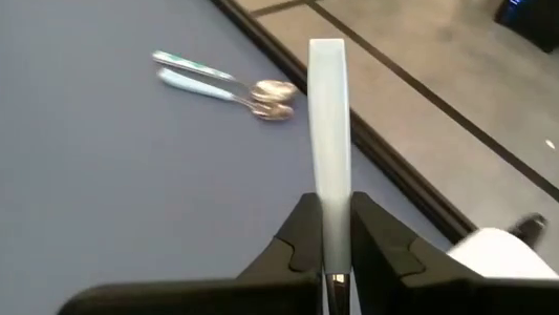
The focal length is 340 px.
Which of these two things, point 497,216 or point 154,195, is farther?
point 497,216

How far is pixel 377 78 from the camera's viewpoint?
180.0 centimetres

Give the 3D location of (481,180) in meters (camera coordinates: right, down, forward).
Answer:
(0.891, 0.099, 1.451)

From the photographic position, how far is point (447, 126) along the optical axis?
64.08 inches

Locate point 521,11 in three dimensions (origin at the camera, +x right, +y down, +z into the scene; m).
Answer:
(1.602, -0.967, 2.153)

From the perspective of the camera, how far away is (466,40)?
209.7cm

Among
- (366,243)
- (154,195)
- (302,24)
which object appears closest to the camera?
(366,243)

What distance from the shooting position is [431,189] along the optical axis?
1.076 feet

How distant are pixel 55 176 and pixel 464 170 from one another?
5.073 ft

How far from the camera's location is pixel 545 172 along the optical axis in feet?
4.917

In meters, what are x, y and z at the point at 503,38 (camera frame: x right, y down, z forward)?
(1.488, -0.789, 2.168)

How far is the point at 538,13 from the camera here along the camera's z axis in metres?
2.098

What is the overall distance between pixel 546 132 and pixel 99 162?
2041mm

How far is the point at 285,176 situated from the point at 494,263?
0.621 ft

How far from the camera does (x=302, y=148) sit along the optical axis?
363 millimetres

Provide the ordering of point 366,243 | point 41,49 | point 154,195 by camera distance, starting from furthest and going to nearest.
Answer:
1. point 41,49
2. point 154,195
3. point 366,243

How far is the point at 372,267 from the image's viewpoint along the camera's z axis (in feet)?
0.237

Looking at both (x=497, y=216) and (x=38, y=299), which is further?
(x=497, y=216)

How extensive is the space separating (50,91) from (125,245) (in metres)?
0.207

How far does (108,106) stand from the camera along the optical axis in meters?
0.373

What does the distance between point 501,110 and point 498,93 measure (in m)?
0.138

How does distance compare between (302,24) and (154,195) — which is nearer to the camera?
(154,195)

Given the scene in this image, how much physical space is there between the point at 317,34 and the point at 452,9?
110.4 cm
